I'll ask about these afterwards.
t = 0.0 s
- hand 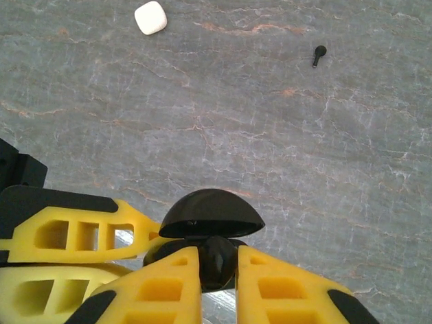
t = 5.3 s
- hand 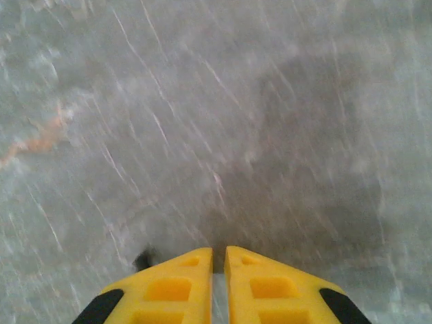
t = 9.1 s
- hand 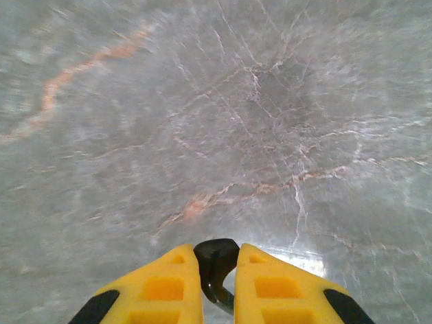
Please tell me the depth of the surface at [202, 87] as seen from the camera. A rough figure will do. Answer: 14cm
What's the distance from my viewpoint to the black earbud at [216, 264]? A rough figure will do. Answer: 9cm
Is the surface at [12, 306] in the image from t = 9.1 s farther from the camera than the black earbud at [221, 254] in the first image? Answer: yes
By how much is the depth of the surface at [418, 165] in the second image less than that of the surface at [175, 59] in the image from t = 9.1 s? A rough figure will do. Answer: 7cm
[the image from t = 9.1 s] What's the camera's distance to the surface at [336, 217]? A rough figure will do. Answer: 15cm
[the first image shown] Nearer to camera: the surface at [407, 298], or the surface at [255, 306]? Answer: the surface at [255, 306]
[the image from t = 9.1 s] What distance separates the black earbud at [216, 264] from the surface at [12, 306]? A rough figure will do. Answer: 24cm
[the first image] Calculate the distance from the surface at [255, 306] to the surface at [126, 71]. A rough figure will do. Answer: 44cm
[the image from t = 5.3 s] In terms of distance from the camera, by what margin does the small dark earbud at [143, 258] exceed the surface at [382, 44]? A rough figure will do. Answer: 4cm
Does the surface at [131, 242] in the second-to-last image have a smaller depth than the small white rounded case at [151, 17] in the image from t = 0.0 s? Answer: yes
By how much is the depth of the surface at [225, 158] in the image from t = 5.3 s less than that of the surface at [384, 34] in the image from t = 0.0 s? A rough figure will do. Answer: 32cm
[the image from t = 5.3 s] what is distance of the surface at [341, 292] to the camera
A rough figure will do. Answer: 6cm
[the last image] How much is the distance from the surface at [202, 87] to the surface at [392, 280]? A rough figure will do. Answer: 15cm
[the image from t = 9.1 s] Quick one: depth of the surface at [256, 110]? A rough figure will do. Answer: 14cm
